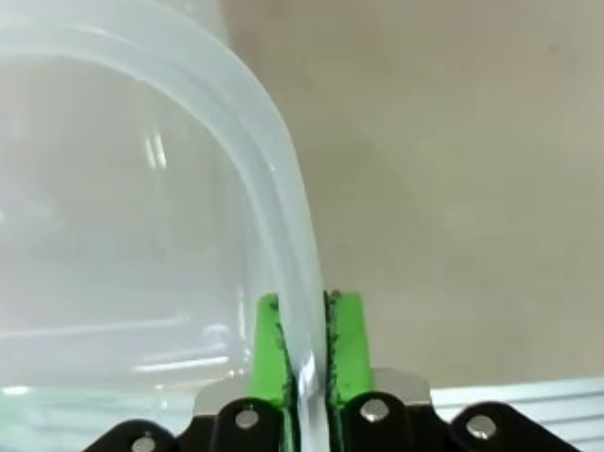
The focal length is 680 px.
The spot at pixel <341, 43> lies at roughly 208 mm from the camera.
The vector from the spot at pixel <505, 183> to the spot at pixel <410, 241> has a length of 41 mm.
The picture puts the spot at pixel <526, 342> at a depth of 277 mm.
